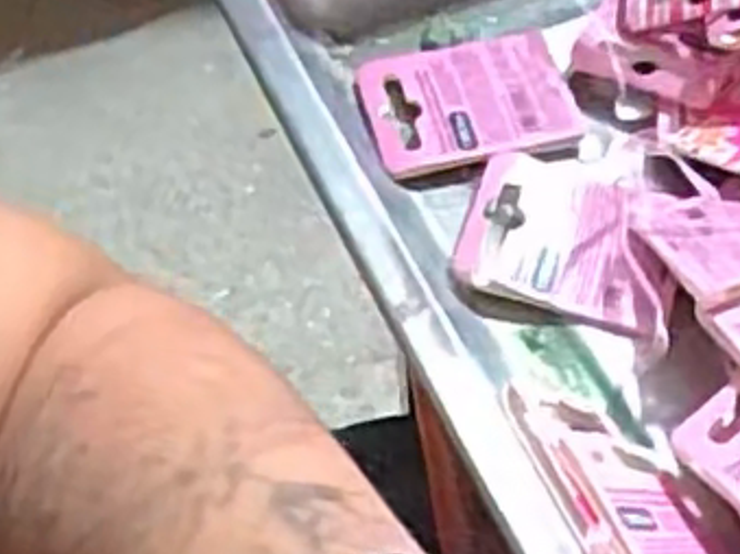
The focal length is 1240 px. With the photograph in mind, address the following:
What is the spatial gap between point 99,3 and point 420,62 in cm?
125.6

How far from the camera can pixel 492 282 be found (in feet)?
1.08

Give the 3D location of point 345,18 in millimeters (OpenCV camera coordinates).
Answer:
(-7, -79, 378)

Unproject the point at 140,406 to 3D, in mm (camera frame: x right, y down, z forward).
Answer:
(-45, 25, 249)

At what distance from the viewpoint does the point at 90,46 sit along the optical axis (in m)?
1.57

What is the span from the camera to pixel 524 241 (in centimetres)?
33.6

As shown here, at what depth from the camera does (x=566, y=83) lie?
0.37 meters

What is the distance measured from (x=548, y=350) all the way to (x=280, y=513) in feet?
0.41

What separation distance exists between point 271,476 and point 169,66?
131.0cm

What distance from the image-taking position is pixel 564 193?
34.6cm

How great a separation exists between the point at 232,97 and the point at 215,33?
0.08 metres

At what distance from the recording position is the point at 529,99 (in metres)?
0.36

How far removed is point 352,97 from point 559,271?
9.1 centimetres

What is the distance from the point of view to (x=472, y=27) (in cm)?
38.6

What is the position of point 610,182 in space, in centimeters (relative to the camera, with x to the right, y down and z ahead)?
(6.8, -2.7, 34.8)

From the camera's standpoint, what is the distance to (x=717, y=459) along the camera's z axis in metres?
0.28

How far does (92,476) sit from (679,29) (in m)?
0.22

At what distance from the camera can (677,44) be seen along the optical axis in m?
0.36
